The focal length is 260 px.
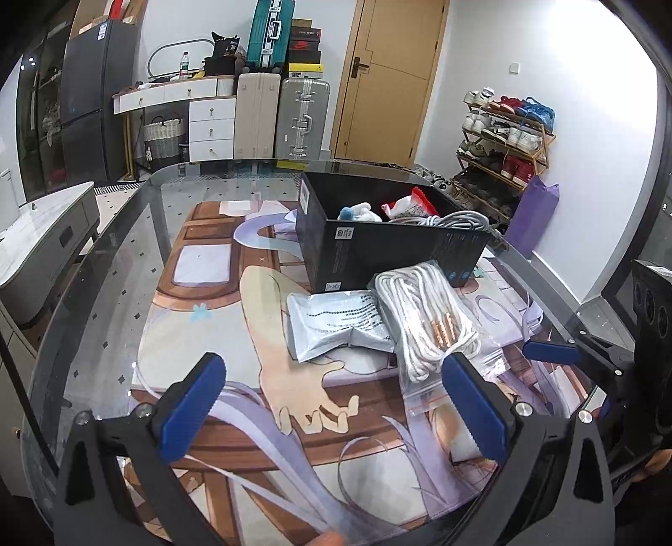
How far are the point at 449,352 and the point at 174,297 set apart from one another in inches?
8.57

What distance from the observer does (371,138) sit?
2275 millimetres

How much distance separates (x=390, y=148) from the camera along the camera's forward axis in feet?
7.846

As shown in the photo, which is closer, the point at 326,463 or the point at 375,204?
the point at 326,463

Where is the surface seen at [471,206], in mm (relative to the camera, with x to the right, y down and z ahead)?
(1025, -551, 1690)

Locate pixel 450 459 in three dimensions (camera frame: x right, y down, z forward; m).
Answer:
(0.075, 0.116, 0.124)

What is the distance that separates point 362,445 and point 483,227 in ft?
0.716

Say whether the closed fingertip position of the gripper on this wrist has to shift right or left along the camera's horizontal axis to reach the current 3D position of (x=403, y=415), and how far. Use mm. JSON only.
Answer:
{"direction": "right", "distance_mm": 46}

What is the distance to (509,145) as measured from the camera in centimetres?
114.3

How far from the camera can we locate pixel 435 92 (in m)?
1.986

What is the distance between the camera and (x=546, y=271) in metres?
1.250

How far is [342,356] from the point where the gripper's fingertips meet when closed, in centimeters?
5.5

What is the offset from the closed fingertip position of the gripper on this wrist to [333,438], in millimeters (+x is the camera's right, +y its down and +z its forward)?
(0, 59, 2)

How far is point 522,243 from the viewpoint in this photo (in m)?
1.231

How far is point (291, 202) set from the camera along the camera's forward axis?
369 mm

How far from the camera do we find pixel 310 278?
0.233m

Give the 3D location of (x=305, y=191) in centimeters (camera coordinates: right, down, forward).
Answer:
(-2.8, -8.6, 24.1)

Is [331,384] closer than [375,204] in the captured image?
Yes

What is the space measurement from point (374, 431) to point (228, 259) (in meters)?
0.203

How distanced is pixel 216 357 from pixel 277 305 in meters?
0.111

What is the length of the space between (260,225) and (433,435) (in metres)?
0.283

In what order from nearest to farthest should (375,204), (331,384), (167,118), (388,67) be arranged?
1. (331,384)
2. (375,204)
3. (167,118)
4. (388,67)

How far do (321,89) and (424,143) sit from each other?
1402mm

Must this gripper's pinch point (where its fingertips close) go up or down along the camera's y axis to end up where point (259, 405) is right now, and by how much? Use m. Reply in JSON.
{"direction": "down", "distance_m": 0.043}

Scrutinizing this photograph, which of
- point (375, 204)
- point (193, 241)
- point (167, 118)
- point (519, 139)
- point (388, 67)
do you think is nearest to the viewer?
point (193, 241)

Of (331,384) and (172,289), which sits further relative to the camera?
(172,289)

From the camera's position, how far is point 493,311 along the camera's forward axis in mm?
249
